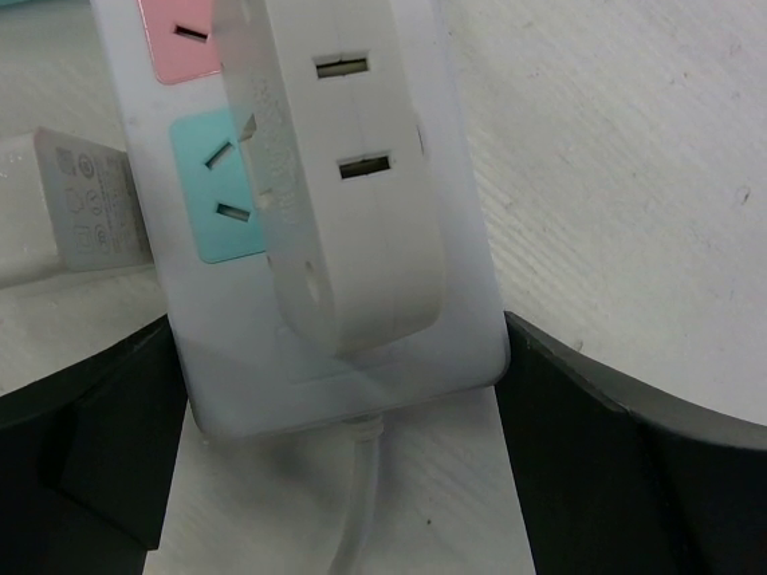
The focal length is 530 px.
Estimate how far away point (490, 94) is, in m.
0.150
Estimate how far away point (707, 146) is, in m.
0.150
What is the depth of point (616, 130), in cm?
15.0
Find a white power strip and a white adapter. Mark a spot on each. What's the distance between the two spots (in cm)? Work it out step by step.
White power strip: at (255, 379), depth ≈ 12.2 cm
White adapter: at (32, 207), depth ≈ 9.8 cm
Gap across the image ≈ 5.3 cm
Depth gap = 12.2 - 9.8 = 2.4 cm
Straight-line distance = √(gap across the image² + depth gap²) = √(5.3² + 2.4²) = 5.8 cm
